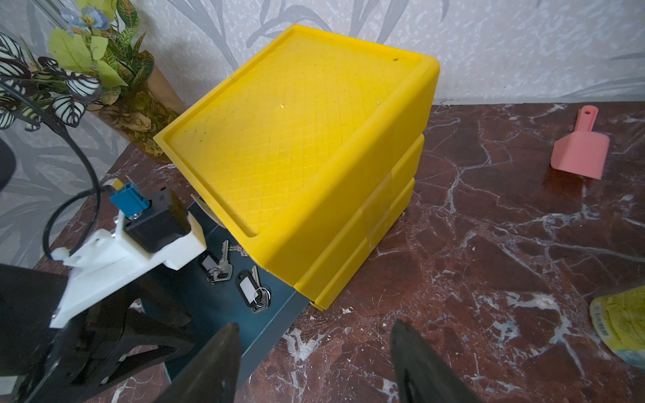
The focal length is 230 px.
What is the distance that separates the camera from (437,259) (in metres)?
0.324

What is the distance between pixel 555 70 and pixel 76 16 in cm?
86.2

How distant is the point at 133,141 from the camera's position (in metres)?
0.516

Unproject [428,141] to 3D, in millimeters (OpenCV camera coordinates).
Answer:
(211, -106, 421)

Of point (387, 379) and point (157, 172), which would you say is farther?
point (157, 172)

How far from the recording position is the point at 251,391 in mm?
301

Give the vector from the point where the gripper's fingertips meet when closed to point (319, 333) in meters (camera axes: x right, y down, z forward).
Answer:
(0.006, 0.119, 0.219)

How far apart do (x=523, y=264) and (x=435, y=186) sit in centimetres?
14.7

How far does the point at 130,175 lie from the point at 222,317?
517mm

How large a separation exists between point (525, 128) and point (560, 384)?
347 mm

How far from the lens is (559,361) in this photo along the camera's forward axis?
9.73 inches

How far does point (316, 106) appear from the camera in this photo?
0.196 metres

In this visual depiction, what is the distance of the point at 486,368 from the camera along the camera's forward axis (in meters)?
0.258

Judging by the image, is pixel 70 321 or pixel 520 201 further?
pixel 520 201

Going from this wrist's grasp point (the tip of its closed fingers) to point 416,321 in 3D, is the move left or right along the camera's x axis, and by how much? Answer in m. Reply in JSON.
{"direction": "right", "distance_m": 0.131}

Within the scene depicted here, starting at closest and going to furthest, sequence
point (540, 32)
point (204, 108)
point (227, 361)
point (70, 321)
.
point (227, 361), point (70, 321), point (204, 108), point (540, 32)

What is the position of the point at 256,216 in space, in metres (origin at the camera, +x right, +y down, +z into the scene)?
(-0.041, 0.009, 0.157)

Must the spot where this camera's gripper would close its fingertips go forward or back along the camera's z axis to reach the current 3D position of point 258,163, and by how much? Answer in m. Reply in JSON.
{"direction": "forward", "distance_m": 0.086}

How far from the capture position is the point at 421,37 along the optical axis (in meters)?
0.411

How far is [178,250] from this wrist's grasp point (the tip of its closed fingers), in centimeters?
12.2

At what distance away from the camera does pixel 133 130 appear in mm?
488

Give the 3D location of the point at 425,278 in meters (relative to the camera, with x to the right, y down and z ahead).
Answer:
(0.154, 0.099, 0.316)

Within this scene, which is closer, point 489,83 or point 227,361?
point 227,361

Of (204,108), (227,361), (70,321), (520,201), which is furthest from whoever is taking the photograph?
(520,201)

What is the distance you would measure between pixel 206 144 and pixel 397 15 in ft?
1.304

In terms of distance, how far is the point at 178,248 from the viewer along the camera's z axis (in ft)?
0.534

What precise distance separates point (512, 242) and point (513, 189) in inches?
3.28
